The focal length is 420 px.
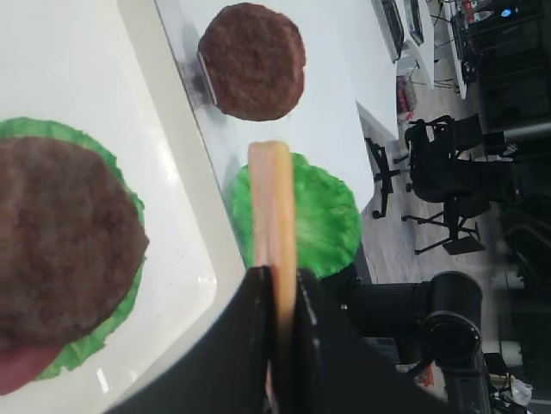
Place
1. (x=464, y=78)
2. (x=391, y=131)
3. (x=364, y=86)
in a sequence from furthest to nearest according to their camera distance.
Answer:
(x=464, y=78) → (x=391, y=131) → (x=364, y=86)

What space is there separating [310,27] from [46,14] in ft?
1.295

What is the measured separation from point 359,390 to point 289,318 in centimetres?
3.3

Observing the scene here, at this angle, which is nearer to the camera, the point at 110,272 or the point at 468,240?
the point at 110,272

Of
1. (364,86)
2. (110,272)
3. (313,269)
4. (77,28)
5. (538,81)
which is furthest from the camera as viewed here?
(538,81)

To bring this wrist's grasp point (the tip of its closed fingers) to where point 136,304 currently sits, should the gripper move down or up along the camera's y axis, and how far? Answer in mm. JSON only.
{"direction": "down", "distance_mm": 44}

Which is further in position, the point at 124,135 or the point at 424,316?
the point at 424,316

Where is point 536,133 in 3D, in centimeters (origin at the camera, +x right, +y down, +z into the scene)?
(325.5, -68.1, 532.4)

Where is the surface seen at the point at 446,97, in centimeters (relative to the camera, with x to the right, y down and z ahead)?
(159.0, -84.8, 397.5)

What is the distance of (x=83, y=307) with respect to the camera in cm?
18.3

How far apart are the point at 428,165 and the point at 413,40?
137.5cm

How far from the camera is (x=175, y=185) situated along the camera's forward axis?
0.305m

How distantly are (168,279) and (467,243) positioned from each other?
3.314m

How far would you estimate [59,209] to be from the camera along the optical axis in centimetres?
18.2

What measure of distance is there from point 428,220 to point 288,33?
11.760 ft

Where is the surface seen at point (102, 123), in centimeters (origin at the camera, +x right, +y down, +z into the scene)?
(-10.7, -3.9, 26.1)

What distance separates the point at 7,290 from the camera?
0.157 m

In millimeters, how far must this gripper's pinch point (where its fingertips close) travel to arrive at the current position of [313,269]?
244

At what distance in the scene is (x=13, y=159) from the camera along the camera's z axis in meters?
0.168

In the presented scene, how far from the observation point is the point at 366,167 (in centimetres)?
67.8

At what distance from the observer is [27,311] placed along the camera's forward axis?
16.3 centimetres

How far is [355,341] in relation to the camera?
0.080 m

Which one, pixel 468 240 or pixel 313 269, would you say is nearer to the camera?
pixel 313 269

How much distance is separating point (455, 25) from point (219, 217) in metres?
2.261

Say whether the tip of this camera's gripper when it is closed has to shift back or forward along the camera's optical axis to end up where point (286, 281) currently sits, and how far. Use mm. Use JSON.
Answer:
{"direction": "back", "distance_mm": 26}

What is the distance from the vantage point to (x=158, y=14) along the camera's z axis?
283mm

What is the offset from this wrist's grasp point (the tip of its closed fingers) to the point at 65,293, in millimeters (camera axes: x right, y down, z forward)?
(-89, 16, 57)
